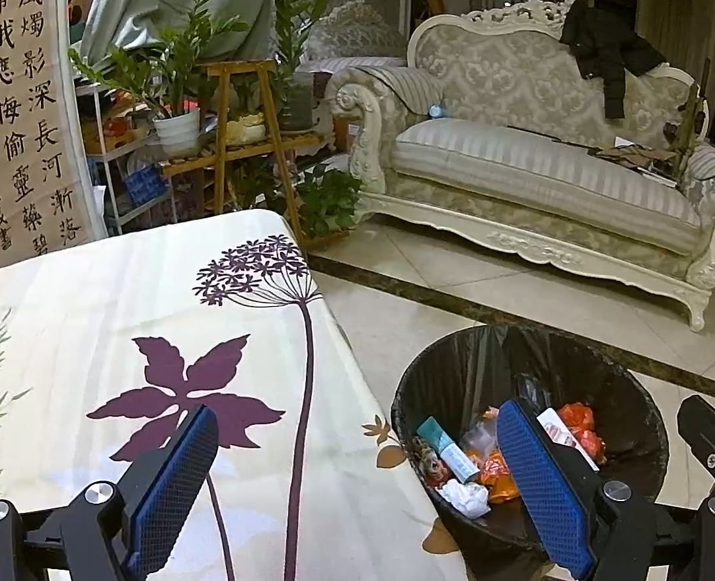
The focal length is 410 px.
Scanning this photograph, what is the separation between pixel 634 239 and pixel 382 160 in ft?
3.414

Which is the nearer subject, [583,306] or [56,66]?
[56,66]

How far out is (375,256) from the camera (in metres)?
1.602

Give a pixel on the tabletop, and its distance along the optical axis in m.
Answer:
(40, 334), 0.286 m

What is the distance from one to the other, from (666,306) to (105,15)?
2.357 meters

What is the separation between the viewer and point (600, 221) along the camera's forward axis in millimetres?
1259

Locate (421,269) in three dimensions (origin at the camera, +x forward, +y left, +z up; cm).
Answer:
(154.1, -24.7, 8.1)

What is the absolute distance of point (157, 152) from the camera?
1.111 m

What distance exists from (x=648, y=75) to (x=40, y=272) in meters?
2.358

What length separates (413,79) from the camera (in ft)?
5.486

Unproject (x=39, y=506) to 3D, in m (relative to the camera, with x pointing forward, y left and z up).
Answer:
(0.161, 0.192, -0.128)

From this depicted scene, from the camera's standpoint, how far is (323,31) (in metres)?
2.661

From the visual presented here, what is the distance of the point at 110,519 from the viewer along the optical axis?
6.0 centimetres

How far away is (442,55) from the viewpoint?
181.9 cm

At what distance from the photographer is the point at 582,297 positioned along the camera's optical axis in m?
1.414

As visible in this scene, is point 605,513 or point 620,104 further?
point 620,104

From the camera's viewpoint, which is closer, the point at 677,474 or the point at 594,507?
the point at 594,507

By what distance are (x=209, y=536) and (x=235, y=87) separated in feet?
4.174
